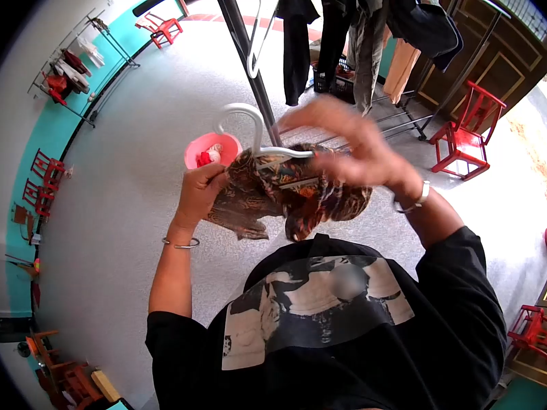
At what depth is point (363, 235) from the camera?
1.336 metres

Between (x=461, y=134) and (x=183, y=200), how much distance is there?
5.512 feet

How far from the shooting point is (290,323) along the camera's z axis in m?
0.197

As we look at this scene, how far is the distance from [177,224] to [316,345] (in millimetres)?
263

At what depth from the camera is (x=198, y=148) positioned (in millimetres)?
1283

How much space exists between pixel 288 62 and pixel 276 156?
468 mm

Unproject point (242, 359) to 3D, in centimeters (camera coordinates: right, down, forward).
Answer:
(-3.8, 16.9, 18.5)

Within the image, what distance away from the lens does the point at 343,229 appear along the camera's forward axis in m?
1.362

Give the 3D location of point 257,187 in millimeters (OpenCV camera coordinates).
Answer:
(-25, -28, 344)

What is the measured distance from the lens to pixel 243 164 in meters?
0.294

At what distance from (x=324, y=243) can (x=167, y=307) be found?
309 mm

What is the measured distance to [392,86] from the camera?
0.799m

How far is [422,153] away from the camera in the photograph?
53.16 inches

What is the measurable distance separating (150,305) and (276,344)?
25.8 centimetres

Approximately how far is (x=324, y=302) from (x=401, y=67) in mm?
1002

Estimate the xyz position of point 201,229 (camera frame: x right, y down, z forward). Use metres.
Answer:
(-0.551, 0.180, 1.533)

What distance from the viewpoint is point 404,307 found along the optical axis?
170 millimetres

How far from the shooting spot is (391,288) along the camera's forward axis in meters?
0.200
